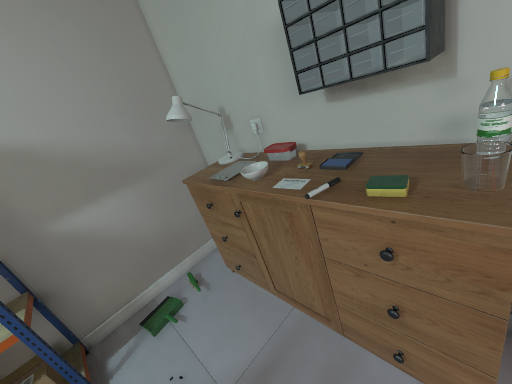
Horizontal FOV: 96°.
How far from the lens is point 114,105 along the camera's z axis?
4.897 ft

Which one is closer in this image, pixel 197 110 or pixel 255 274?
pixel 255 274

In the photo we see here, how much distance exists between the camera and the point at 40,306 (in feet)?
4.41

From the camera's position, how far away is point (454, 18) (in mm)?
615

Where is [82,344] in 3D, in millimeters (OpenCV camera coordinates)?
(-1111, 977, 1479)

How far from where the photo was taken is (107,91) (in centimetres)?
146.0

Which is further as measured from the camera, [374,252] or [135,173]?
[135,173]

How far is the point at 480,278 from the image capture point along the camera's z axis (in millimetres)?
502

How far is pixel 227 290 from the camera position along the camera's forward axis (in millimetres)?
1600

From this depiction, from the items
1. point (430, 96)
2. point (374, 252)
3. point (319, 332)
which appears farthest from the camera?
point (319, 332)

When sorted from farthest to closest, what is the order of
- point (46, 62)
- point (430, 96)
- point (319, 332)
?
point (46, 62) > point (319, 332) > point (430, 96)

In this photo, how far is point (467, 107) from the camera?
0.68m

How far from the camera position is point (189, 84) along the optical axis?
1590 mm

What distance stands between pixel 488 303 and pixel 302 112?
2.931 feet

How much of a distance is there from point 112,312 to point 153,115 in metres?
1.41

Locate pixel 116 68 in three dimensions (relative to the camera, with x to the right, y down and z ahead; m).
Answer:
(-0.894, -0.792, 1.480)

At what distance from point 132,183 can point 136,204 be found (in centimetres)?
15.1

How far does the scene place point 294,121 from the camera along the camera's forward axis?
1.14 m

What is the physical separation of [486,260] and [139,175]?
1758mm

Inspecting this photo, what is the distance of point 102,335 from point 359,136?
1991mm

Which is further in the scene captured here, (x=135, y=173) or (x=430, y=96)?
(x=135, y=173)

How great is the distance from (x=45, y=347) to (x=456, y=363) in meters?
1.62

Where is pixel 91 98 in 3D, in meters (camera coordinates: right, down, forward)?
(-1.004, -0.571, 1.410)
